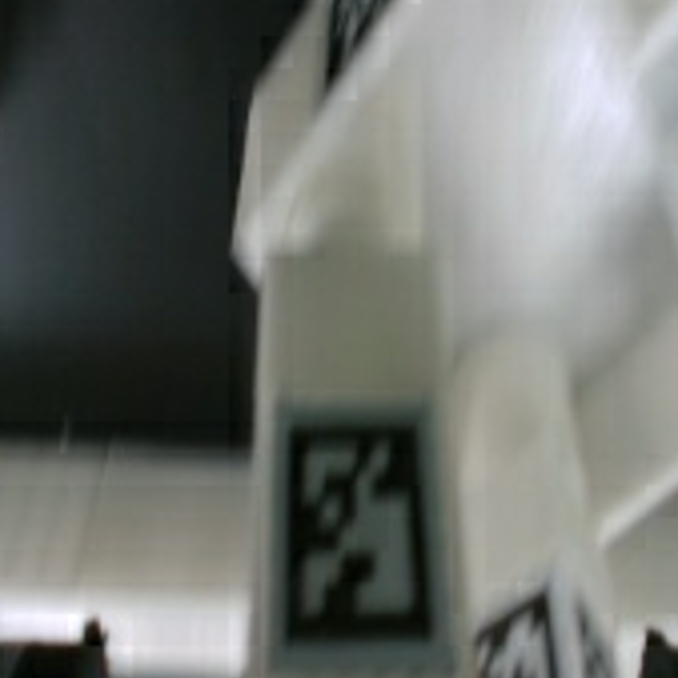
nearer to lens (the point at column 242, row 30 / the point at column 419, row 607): The point at column 419, row 607
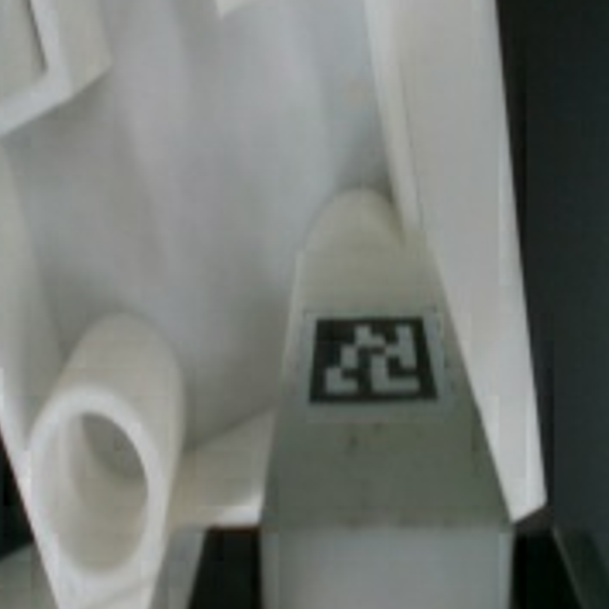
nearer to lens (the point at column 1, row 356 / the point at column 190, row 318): The point at column 1, row 356
